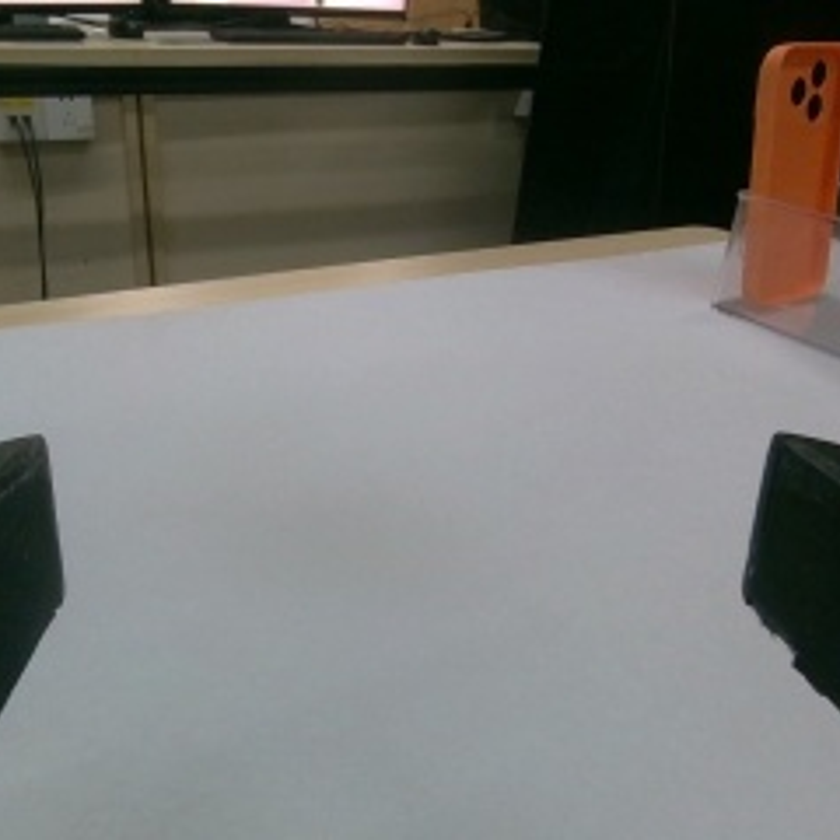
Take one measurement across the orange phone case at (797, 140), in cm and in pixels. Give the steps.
Actual size ≈ 15.1 cm
Endpoints: (775, 301), (811, 44)
Apparent size = √((811 − 775)² + (301 − 44)²) = 260 px
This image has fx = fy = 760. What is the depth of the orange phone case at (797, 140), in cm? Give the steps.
Depth = focal length × actual size / apparent size = 760 × 15.1 / 260 = 44.1 cm
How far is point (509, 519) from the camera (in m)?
0.284
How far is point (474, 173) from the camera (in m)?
1.870
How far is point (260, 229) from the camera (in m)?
1.665
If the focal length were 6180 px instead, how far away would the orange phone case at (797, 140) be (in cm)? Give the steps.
Depth = focal length × actual size / apparent size = 6180 × 15.1 / 260 = 358.9 cm
